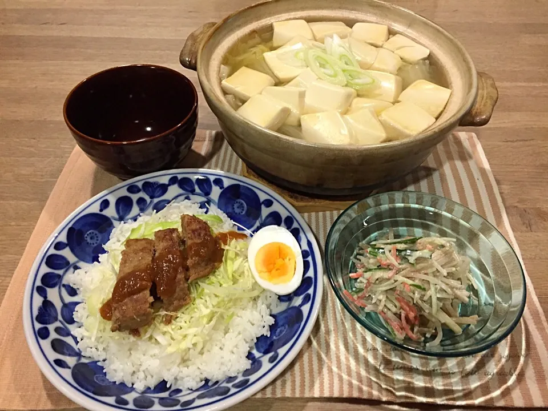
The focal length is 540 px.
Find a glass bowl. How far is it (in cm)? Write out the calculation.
Location: (469, 242)
Edges: (339, 217), (522, 311)
Size in the image = sqrt((522 - 339)^2 + (311 - 217)^2) = 206 px
Actual size: about 16.0 cm
Distance from the camera = focal length * actual size / size in the image = 540 * 16.0 / 206 = 41.9 cm
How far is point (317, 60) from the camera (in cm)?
47.7
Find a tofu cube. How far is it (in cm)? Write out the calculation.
Location: (426, 96)
Edges: (402, 91), (447, 101)
Size in the image = sqrt((447 - 402)^2 + (101 - 91)^2) = 46 px
Actual size: about 3.9 cm
Distance from the camera = focal length * actual size / size in the image = 540 * 3.9 / 46 = 45.8 cm
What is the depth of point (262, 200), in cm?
45.4
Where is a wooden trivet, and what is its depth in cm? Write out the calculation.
Location: (303, 198)
Edges: (241, 173), (370, 194)
Size in the image = sqrt((370 - 241)^2 + (194 - 173)^2) = 131 px
Actual size: about 11.4 cm
Distance from the camera = focal length * actual size / size in the image = 540 * 11.4 / 131 = 47.0 cm
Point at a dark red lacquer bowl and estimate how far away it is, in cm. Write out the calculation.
Location: (133, 118)
Edges: (65, 119), (197, 118)
Size in the image = sqrt((197 - 65)^2 + (119 - 118)^2) = 132 px
Actual size: about 12.1 cm
Distance from the camera = focal length * actual size / size in the image = 540 * 12.1 / 132 = 49.5 cm
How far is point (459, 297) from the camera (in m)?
0.392
